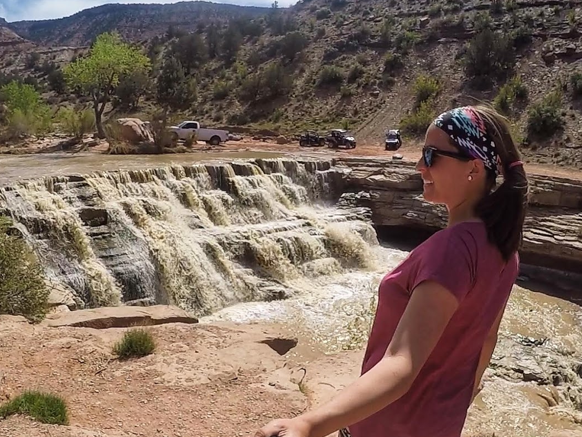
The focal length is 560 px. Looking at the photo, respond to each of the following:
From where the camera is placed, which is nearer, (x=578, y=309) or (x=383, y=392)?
(x=383, y=392)

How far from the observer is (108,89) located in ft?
86.1

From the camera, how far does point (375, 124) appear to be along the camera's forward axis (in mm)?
31336

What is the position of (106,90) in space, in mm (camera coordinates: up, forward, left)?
(5835, 26014, 8471)

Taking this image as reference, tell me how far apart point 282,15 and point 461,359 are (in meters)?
58.1

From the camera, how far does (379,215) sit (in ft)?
57.1

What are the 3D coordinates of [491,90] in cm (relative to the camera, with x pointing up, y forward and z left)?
(702, 3133, -1104)

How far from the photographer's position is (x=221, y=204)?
1463 cm

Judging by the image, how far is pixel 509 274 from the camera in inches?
67.3

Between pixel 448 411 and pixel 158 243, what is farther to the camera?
pixel 158 243

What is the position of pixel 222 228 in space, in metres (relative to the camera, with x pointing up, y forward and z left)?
(-0.26, 13.85, 1.71)

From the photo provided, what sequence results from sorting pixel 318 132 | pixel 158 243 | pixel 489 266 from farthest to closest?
1. pixel 318 132
2. pixel 158 243
3. pixel 489 266

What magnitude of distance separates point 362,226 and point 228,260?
4949 mm

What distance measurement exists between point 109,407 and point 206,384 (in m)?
1.04

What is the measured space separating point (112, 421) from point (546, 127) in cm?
2446

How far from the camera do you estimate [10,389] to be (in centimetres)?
537

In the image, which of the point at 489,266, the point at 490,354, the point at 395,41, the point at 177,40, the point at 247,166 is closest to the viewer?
the point at 489,266

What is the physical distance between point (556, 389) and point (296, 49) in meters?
35.9

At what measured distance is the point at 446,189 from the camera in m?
1.69

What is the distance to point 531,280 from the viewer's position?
14711 mm

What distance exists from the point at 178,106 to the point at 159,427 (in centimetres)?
3514

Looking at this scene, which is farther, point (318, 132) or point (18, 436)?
point (318, 132)

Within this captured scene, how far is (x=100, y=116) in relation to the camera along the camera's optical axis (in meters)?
25.2
